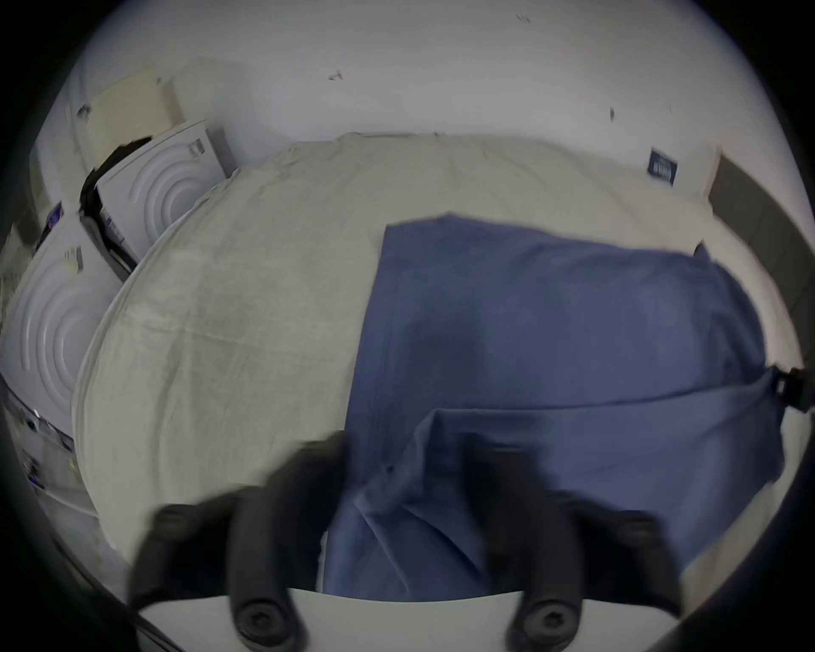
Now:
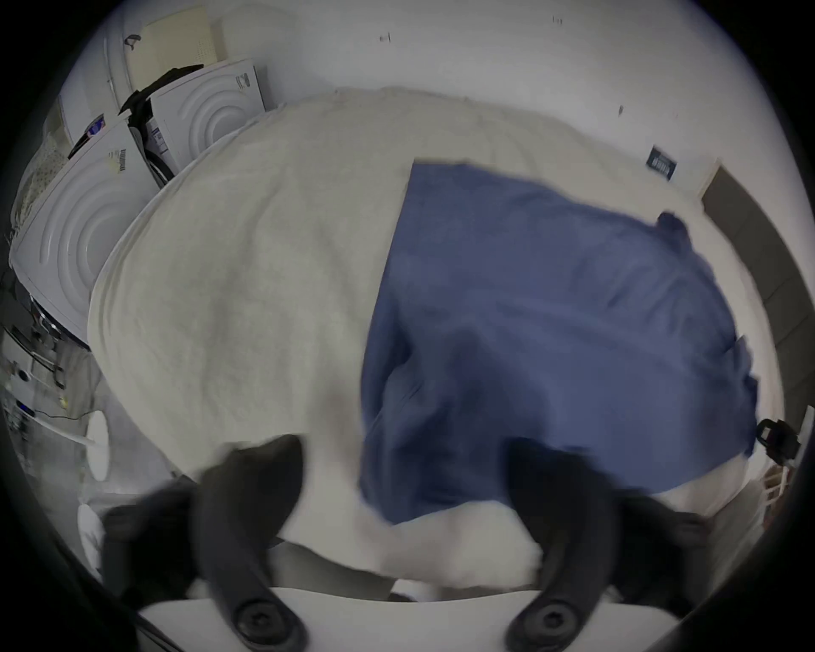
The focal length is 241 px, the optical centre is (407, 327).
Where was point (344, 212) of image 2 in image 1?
[223, 451]
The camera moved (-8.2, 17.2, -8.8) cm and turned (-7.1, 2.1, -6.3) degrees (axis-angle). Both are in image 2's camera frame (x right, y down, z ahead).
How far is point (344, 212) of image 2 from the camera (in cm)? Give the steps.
Same point in image 1: (223, 451)
Lens distortion: too large to triangulate
Depth ≈ 21.7 cm
